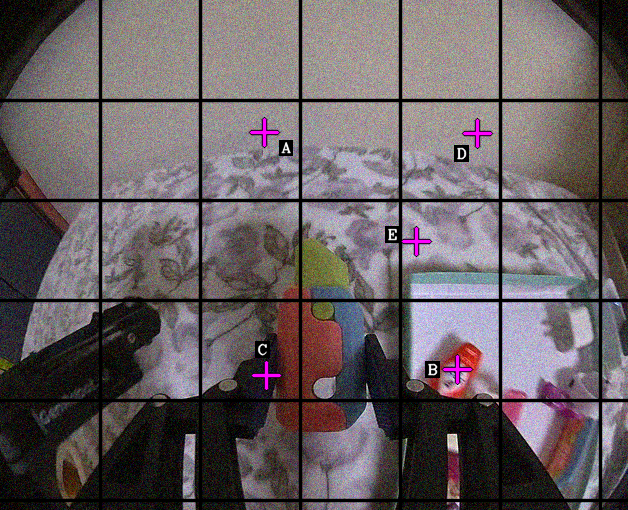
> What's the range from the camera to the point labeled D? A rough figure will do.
26 cm
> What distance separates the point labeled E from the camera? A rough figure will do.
23 cm
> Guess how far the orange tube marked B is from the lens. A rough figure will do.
15 cm
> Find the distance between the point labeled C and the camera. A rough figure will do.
9 cm
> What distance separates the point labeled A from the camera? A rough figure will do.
34 cm
